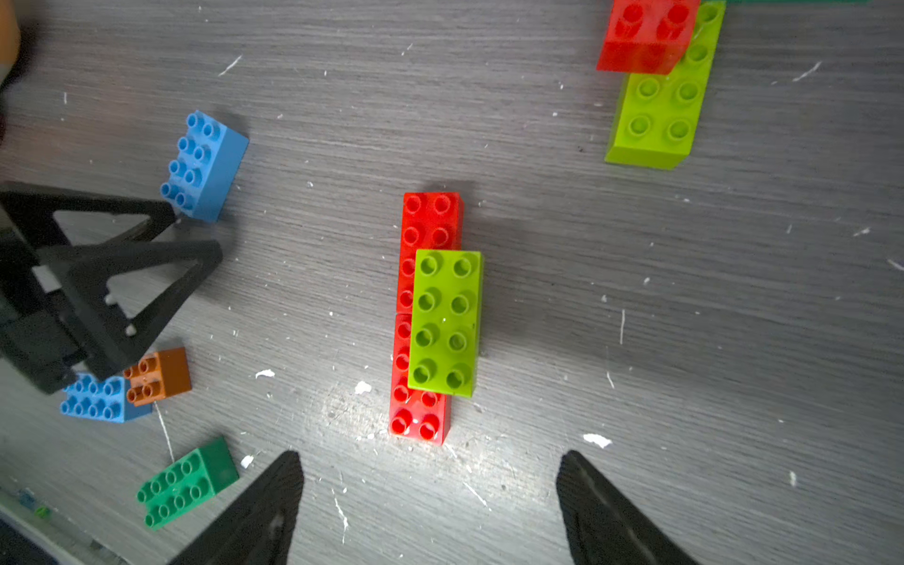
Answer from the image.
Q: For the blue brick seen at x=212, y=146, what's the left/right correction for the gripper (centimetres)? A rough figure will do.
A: 16 centimetres to the left or so.
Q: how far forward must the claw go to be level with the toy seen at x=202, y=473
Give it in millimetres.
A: Around 74 millimetres forward.
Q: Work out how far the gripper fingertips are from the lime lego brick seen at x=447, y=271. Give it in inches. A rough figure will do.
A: The lime lego brick seen at x=447, y=271 is 3 inches away.
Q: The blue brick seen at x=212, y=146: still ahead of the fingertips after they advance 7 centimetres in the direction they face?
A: yep
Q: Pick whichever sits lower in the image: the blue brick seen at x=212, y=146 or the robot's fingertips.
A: In the image, the robot's fingertips appear lower than the blue brick seen at x=212, y=146.
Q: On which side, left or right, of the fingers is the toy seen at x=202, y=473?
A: The toy seen at x=202, y=473? left.
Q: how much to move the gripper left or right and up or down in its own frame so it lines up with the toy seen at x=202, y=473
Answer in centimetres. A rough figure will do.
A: The in-plane displacement from the gripper axis to the toy seen at x=202, y=473 amounts to 16 centimetres to the left and 11 centimetres down.
